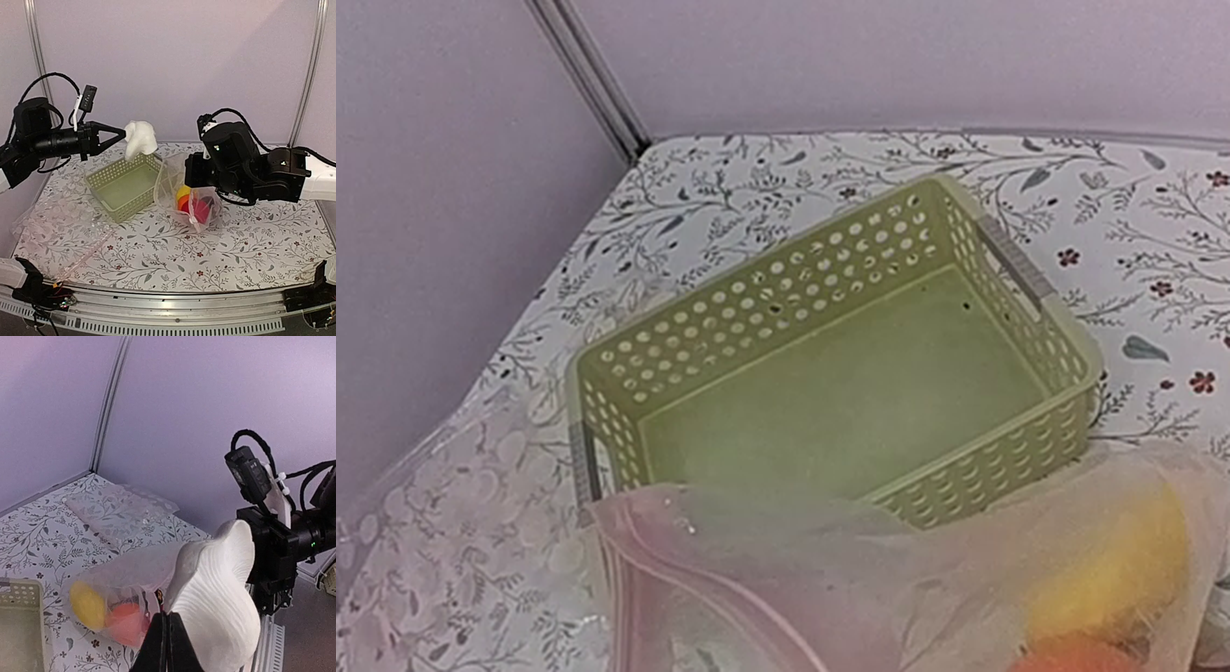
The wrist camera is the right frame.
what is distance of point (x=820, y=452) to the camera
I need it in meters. Approx. 0.477 meters.
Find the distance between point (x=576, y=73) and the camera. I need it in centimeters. Approx. 79.5 centimeters.
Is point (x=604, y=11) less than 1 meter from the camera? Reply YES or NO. YES.
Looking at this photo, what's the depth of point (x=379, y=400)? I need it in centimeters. Approx. 64.5 centimeters.
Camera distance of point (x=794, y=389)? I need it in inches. Approx. 20.4 inches.
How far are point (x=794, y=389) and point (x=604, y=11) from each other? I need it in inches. Approx. 19.1 inches.
